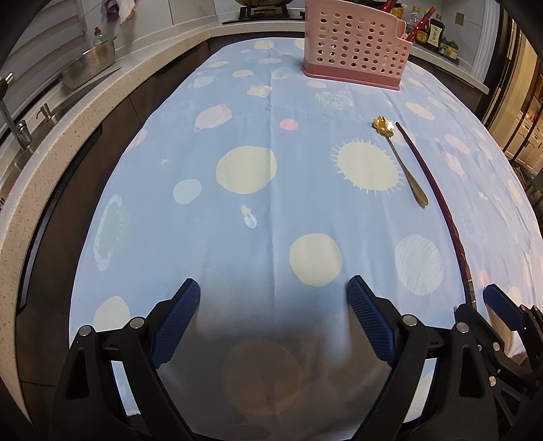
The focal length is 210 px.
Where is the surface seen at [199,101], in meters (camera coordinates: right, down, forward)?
(-0.097, -0.159, 0.237)

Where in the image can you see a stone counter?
(71, 115)

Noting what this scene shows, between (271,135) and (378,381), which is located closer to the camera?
(378,381)

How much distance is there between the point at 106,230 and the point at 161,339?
133 mm

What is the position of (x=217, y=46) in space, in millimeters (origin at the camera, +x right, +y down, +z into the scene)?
(-208, -659, 566)

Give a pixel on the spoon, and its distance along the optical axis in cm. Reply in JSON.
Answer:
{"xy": [400, 159], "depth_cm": 17.6}

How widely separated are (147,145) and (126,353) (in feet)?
0.714

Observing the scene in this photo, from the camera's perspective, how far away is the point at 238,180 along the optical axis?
0.528 ft

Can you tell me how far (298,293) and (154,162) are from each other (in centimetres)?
17.8

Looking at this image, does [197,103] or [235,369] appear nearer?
[235,369]

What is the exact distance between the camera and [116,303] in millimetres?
110

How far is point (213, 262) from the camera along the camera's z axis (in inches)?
5.01

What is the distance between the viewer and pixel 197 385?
0.087 m

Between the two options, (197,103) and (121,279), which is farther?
(197,103)

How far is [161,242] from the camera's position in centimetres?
13.5

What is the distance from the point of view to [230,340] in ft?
0.337

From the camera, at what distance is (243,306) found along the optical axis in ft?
0.372

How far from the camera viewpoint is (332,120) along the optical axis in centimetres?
20.4

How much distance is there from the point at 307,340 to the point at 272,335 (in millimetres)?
20
